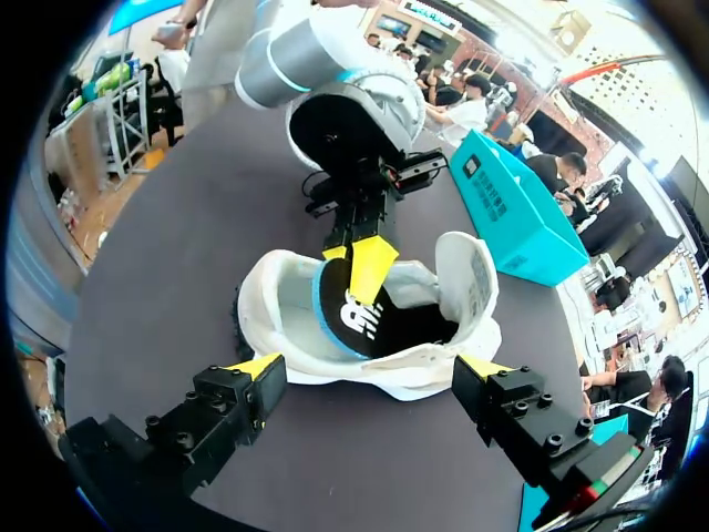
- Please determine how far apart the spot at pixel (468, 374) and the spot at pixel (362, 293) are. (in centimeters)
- ~7.7 centimeters
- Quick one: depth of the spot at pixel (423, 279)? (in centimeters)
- ~18.5 centimeters
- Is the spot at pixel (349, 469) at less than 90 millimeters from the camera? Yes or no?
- No
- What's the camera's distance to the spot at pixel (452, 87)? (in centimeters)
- ~192.8 centimeters
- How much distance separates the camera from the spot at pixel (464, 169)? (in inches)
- ~20.3 inches
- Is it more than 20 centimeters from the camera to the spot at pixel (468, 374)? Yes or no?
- No
